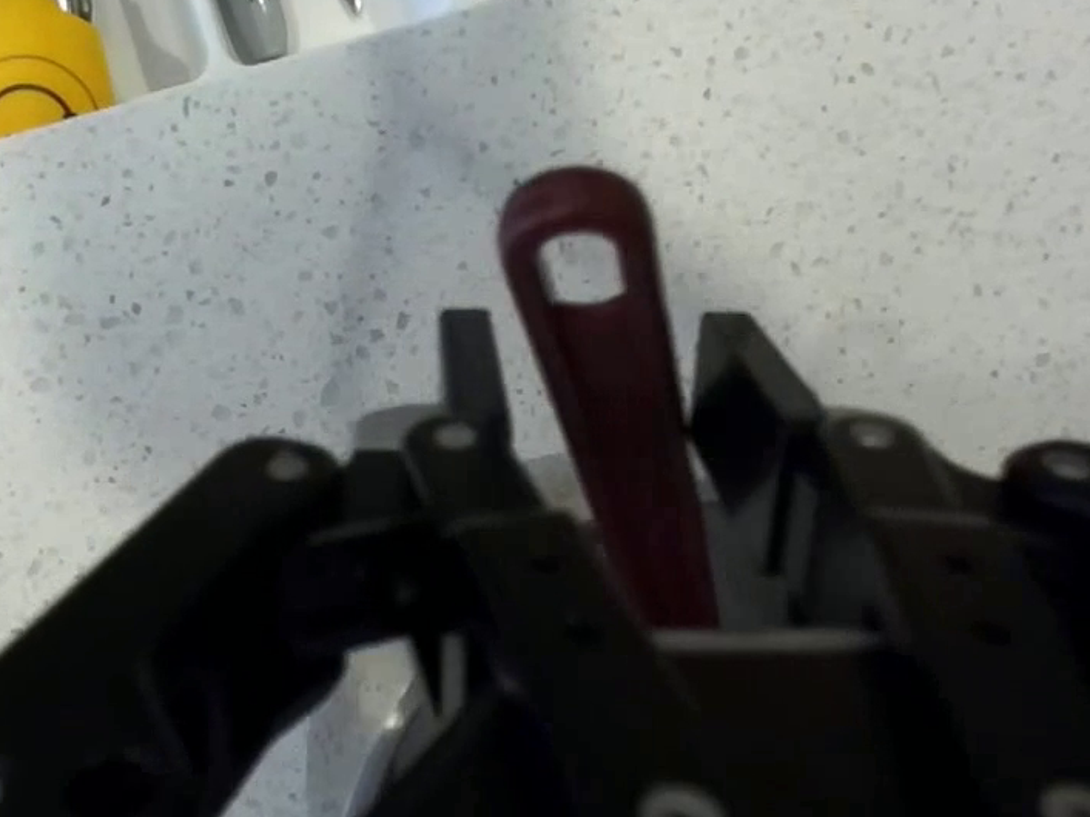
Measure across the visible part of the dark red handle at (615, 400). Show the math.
Physical span ≈ 1.8 cm
Opposite edges: (557, 411), (680, 390)
Span in pixels = √((680 − 557)² + (411 − 390)²) = 125 px
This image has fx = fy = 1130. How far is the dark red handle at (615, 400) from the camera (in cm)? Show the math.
Distance from the camera = focal length × physical span ÷ span in pixels = 1130 × 1.8 ÷ 125 = 16.3 cm
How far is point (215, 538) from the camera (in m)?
0.108
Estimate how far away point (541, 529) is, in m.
0.104
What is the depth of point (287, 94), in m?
0.301
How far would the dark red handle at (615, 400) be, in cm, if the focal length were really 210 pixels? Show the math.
Distance from the camera = focal length × physical span ÷ span in pixels = 210 × 1.8 ÷ 125 = 3.0 cm
